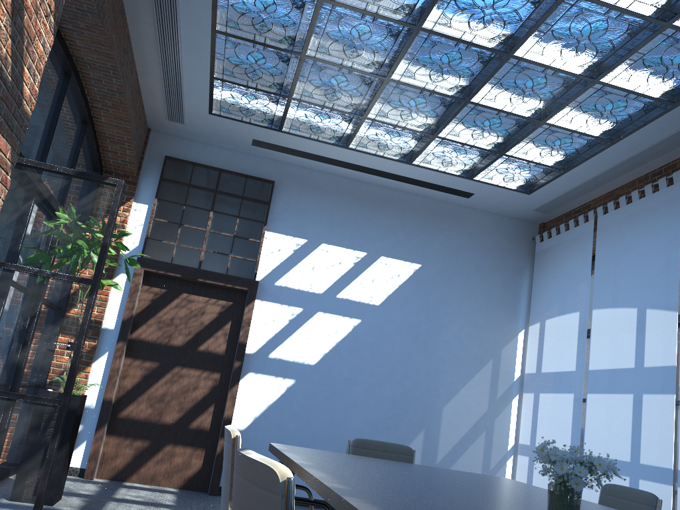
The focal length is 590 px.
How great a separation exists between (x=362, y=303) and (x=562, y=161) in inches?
110

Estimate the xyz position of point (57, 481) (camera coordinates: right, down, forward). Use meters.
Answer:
(-2.29, 1.64, 4.77)

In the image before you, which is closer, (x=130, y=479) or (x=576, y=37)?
(x=576, y=37)

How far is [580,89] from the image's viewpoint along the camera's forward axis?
195 inches

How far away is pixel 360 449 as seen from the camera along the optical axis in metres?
4.47

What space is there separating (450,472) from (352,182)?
14.4ft

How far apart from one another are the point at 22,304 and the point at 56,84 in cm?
204

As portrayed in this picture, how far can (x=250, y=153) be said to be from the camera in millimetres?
7282

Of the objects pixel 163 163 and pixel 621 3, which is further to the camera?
pixel 163 163

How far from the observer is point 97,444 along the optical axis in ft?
20.5

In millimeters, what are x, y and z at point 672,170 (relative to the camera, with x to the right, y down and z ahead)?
(3276, -1066, 5800)

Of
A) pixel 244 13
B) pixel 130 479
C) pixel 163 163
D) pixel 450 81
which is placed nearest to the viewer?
pixel 244 13

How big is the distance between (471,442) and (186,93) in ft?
17.1

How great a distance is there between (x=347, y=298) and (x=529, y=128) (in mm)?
2886

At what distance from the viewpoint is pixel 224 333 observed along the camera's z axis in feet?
22.6

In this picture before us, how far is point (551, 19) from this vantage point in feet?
13.7

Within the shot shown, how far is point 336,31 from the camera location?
15.4 feet

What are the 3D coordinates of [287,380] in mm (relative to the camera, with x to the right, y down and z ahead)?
(-619, 1199, 6896)

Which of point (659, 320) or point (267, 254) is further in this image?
point (267, 254)

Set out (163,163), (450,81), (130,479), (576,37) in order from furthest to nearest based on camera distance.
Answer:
(163,163) → (130,479) → (450,81) → (576,37)

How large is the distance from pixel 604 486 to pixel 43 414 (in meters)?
3.68

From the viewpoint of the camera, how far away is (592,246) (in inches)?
283

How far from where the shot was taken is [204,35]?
5018 millimetres
